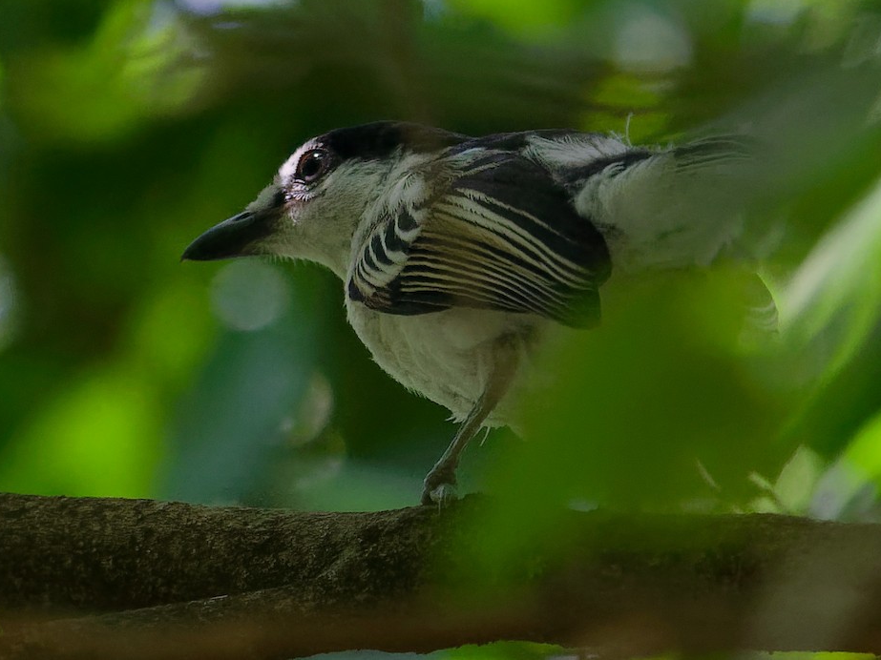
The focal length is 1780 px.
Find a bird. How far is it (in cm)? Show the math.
Position in the image: (485, 244)
Edge pixels: (187, 258), (742, 213)
Size in the image = √((742 - 187)² + (258 - 213)²) = 557 px
Real size ≈ 10.5 cm
Distance from the camera = focal length · real size / size in the image = 1780 · 10.5 / 557 = 33.6 cm
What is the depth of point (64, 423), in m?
0.313
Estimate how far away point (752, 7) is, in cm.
22.3
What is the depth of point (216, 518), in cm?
31.9
